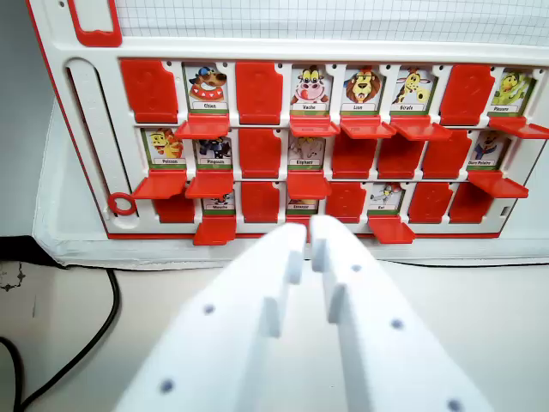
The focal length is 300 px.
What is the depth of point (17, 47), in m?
0.23
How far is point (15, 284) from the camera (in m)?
0.24
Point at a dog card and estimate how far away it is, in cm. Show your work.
Location: (204, 81)
Opposite edges: (186, 89), (226, 87)
Apparent size = sqrt((226 - 186)^2 + (89 - 87)^2) = 40 px
Physical size: about 2.5 cm
Distance from the camera = focal length * physical size / apparent size = 300 * 2.5 / 40 = 18.8 cm
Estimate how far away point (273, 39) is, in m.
0.17
